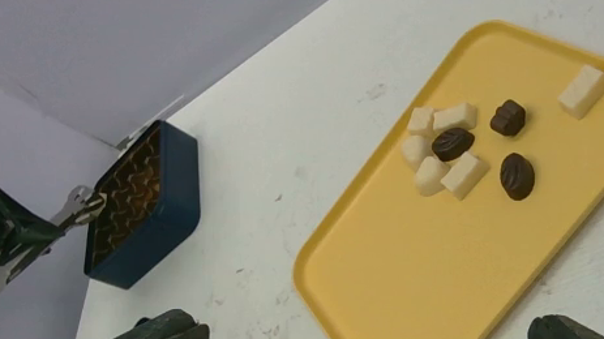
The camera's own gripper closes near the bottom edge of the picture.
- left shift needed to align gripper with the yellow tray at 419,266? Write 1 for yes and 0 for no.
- 0
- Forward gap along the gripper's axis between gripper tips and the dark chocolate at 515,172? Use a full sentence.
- Along the gripper's pointing direction, the dark chocolate at 515,172 lies ahead of the fingertips by 0.233 metres.
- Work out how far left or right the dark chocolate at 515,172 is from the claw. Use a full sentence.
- The side offset from the fingertips to the dark chocolate at 515,172 works out to 0.107 metres right.
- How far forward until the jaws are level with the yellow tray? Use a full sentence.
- Along the tool axis, the yellow tray sits beyond the tool tip by 0.210 metres.
